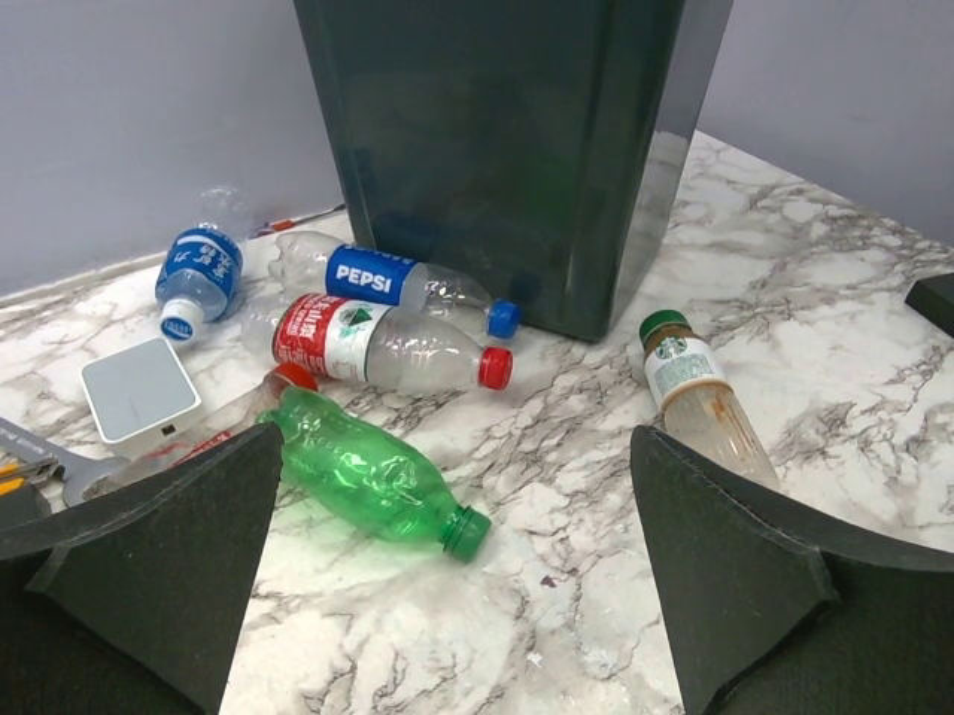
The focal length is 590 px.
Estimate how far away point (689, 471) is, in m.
0.11
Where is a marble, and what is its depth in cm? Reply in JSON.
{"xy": [793, 276], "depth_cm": 58.3}
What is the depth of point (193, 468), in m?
0.11
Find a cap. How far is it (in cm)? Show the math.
Location: (498, 358)
Opposite edges: (491, 387), (500, 348)
Size in pixels = √((500 − 491)² + (387 − 348)²) = 40 px
True size ≈ 3.0 cm
Distance from the camera = focal length × true size / size in pixels = 590 × 3.0 / 40 = 44.2 cm
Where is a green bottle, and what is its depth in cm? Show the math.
Location: (368, 477)
Opposite edges: (348, 520), (395, 438)
Size in pixels = √((395 − 348)² + (520 − 438)²) = 95 px
True size ≈ 5.7 cm
Distance from the camera = focal length × true size / size in pixels = 590 × 5.7 / 95 = 35.4 cm
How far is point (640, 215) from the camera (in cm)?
44.6
